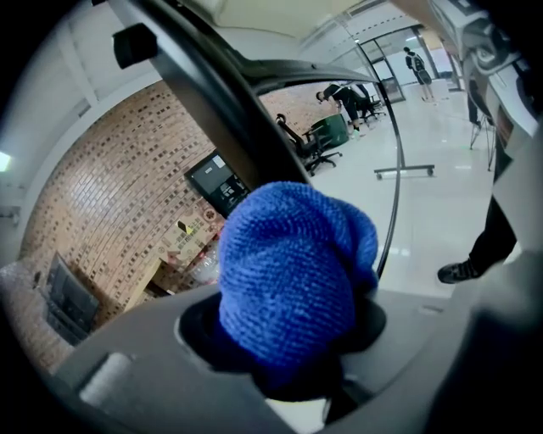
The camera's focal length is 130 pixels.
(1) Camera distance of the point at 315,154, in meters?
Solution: 1.919
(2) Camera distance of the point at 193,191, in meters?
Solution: 1.176
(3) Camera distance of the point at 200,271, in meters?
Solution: 0.956
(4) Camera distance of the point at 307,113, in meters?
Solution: 2.296
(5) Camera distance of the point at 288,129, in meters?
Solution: 1.563
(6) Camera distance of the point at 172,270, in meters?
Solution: 1.056
